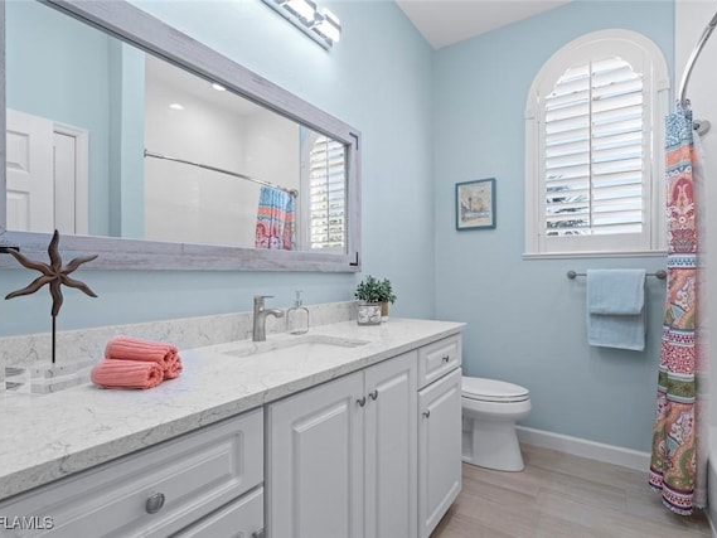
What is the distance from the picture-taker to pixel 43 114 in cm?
97

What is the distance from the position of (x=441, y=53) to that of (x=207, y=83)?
216 cm

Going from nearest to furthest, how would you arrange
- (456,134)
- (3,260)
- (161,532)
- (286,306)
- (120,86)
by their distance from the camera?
1. (161,532)
2. (3,260)
3. (120,86)
4. (286,306)
5. (456,134)

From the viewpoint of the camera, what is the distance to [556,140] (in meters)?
2.38

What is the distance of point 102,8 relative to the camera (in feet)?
3.44

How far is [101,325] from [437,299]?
7.32 ft

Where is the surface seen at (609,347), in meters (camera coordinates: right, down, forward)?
(1.47, 0.46, 2.18)

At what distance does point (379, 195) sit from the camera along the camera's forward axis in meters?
2.26

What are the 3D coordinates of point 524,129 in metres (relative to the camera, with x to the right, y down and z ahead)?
(1.11, -0.93, 2.49)

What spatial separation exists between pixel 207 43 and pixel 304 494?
1.44 m

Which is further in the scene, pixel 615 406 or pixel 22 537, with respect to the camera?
pixel 615 406

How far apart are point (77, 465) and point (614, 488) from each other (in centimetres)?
240

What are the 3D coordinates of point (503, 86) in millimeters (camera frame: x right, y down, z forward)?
(1001, -1259, 2589)

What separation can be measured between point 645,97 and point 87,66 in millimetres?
2632

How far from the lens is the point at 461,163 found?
2.76m

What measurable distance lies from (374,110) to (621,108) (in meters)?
1.44

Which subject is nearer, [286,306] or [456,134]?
[286,306]

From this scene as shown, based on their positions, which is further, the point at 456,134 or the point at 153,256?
the point at 456,134

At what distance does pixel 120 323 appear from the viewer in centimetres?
109

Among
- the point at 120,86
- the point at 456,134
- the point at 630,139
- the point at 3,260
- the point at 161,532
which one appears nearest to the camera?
the point at 161,532

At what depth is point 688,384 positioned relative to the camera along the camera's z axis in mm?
1648

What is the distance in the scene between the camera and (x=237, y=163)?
1.45 m

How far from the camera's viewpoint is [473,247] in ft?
8.86
